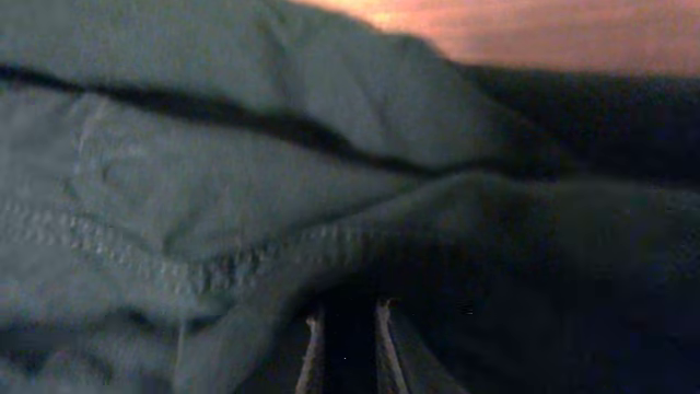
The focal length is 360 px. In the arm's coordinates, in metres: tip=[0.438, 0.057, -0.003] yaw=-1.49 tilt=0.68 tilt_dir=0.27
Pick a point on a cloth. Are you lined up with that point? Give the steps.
Cloth: at (258, 157)
Going straight down, the gripper lands at: (349, 323)
Gap right in the image ≈ -0.031 m
Gap up in the image ≈ 0.052 m
Image right, in the arm's axes = (cos(yaw), sin(yaw)) = (cos(-1.49), sin(-1.49)) = (0.081, -0.997)
Image up, in the arm's axes = (-sin(yaw), cos(yaw)) = (0.997, 0.081)
Move = gap right × image right + gap up × image up = -0.031 × (0.081, -0.997) + 0.052 × (0.997, 0.081) = (0.049, 0.035) m
Goal = tip + move = (0.438, 0.057) + (0.049, 0.035) = (0.487, 0.092) m
Length of the move = √(0.049² + 0.035²) = 0.060 m
Lined up (within 0.02 m)? 0.060 ≥ 0.02, so no
